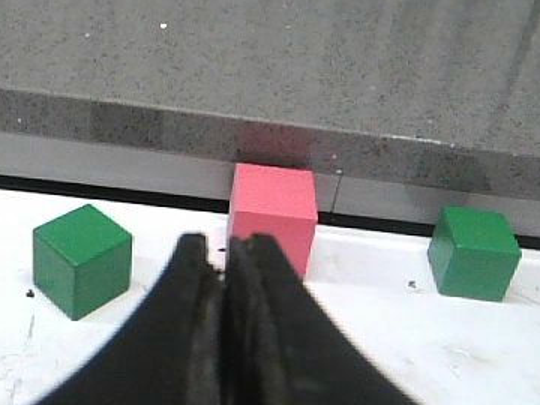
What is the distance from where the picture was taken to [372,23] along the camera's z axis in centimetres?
74.6

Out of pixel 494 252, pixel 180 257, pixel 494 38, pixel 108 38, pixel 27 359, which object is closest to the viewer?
pixel 180 257

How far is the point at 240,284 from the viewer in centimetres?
11.1

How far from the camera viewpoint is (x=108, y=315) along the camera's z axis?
0.501 metres

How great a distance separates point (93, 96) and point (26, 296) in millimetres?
152

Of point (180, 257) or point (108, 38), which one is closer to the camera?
point (180, 257)

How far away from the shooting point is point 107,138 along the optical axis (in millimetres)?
565

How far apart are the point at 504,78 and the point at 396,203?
0.589ft

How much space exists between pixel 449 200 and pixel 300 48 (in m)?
0.191

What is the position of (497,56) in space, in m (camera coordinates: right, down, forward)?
(0.223, -0.144, 0.725)

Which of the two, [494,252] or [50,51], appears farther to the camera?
[50,51]

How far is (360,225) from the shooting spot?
622 millimetres

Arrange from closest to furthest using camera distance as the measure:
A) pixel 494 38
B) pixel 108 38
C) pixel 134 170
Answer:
pixel 134 170, pixel 108 38, pixel 494 38

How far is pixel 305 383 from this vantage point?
78 mm

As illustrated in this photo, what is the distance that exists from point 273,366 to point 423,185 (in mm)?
523

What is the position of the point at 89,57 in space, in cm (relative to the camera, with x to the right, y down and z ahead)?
(-14.9, -11.9, 59.2)

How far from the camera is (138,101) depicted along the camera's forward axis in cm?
54.8

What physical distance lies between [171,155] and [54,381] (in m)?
0.195

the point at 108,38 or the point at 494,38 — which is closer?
the point at 108,38

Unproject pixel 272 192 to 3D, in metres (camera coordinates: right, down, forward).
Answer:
(0.002, -0.007, 0.539)

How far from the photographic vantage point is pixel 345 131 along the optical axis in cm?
56.1

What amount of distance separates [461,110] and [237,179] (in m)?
0.205

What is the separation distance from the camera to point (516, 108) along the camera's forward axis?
0.634 metres
